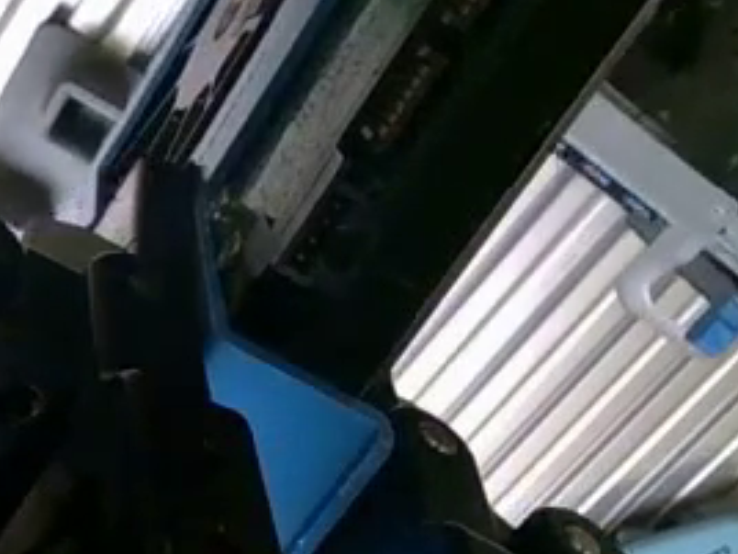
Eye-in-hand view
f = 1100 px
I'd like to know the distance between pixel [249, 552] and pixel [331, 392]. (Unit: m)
0.046
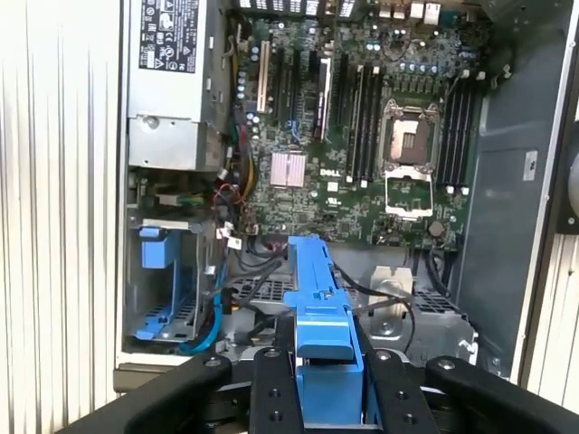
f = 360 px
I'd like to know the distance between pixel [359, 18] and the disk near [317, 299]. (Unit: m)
0.435
